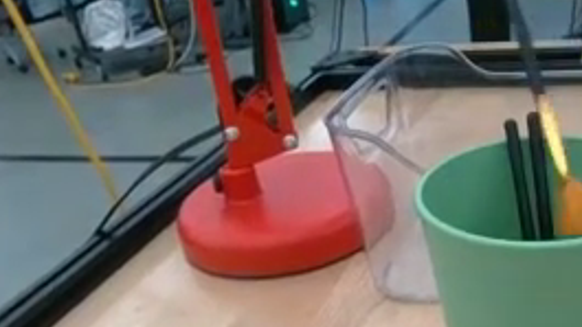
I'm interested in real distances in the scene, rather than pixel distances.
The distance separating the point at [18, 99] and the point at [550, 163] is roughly 458.0 centimetres.
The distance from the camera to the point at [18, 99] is 452.4 centimetres.
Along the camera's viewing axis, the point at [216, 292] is 45.4 centimetres out.
